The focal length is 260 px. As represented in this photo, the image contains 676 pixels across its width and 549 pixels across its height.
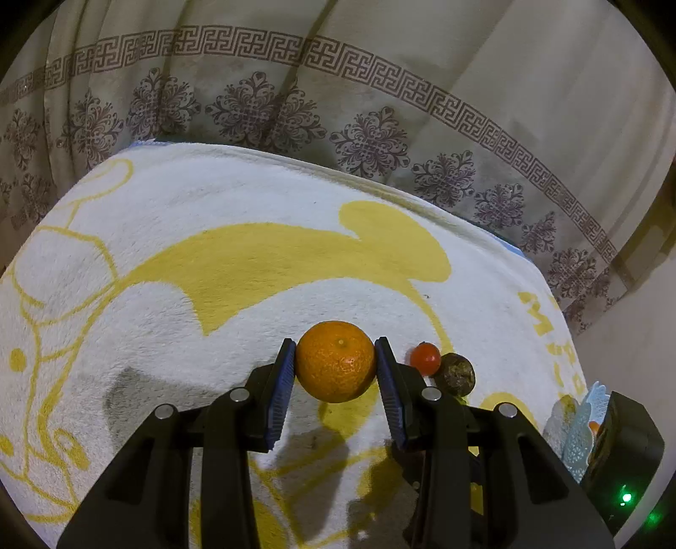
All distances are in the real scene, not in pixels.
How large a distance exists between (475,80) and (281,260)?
39.2cm

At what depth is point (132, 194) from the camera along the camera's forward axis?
0.198 metres

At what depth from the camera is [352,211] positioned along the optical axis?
0.307 meters

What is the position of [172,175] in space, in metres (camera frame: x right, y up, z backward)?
(-0.182, 0.116, -0.233)

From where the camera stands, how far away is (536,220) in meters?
0.455

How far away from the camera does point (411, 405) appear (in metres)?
0.074

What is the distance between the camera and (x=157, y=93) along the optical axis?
0.259 m

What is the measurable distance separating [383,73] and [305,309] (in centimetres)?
33.8

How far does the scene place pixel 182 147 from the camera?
266 millimetres

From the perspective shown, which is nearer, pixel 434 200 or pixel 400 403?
pixel 400 403

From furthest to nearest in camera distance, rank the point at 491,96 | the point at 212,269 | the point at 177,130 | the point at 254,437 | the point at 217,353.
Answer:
the point at 177,130 → the point at 491,96 → the point at 212,269 → the point at 217,353 → the point at 254,437

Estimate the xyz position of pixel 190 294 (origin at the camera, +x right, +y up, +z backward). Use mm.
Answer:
(-104, -11, -165)

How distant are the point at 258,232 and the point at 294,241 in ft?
0.113

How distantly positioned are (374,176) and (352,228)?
0.667 feet

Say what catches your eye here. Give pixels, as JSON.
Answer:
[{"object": "light blue basket", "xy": [579, 427]}]

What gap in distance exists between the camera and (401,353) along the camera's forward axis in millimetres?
206

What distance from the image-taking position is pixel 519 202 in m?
0.431
